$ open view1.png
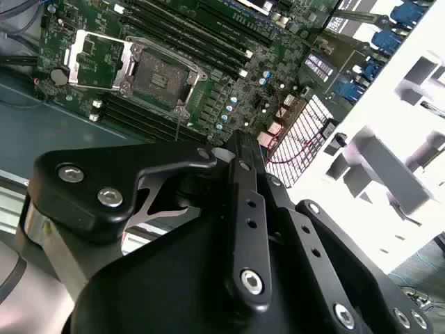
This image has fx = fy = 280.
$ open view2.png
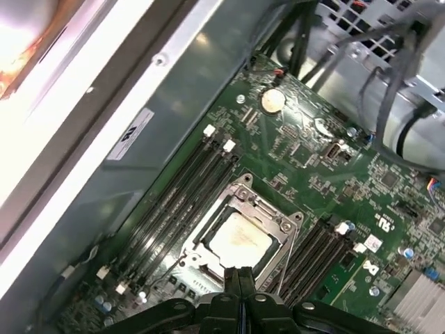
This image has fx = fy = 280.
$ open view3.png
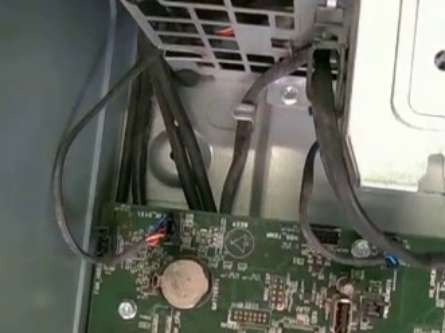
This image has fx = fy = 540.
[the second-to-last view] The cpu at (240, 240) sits 23.3cm from the camera.
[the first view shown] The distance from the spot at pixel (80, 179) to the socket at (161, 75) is 28.5cm.
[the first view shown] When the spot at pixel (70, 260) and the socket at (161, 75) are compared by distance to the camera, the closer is the spot at pixel (70, 260).
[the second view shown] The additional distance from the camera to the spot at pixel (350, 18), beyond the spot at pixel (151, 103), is 10.0cm.
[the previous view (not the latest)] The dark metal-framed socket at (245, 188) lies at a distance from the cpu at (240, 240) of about 4.4cm.
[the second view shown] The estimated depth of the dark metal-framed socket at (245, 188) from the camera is 23.6cm.
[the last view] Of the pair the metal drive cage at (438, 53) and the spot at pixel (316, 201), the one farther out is the spot at pixel (316, 201).
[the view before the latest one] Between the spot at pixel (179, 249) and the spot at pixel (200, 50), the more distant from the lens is the spot at pixel (179, 249).
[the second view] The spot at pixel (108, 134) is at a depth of 9.2cm.
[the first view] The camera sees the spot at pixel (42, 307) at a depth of 37.2cm.
